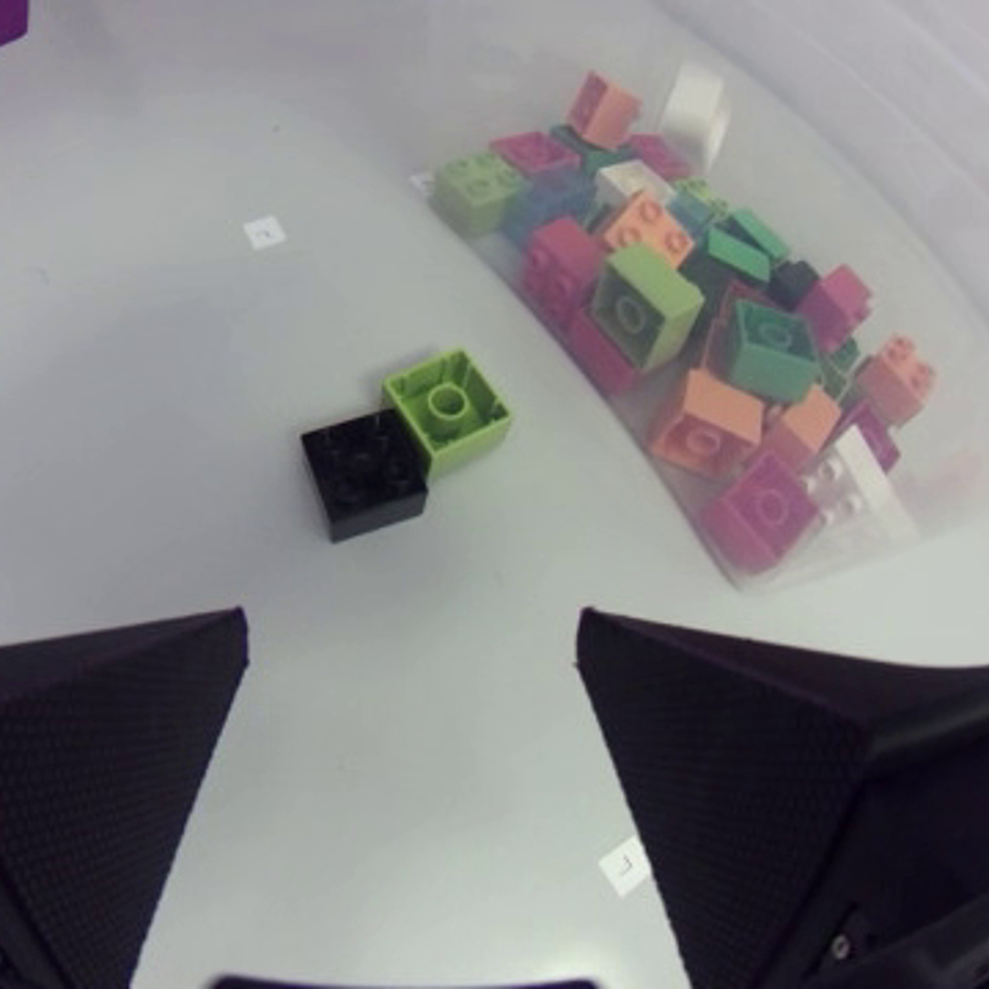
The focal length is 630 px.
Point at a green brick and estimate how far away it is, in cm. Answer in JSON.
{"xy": [446, 410], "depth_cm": 21.0}
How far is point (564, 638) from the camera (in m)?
0.193
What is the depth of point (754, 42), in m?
0.093
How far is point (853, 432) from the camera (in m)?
0.129
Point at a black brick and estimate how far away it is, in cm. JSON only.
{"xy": [366, 468], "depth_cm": 19.1}
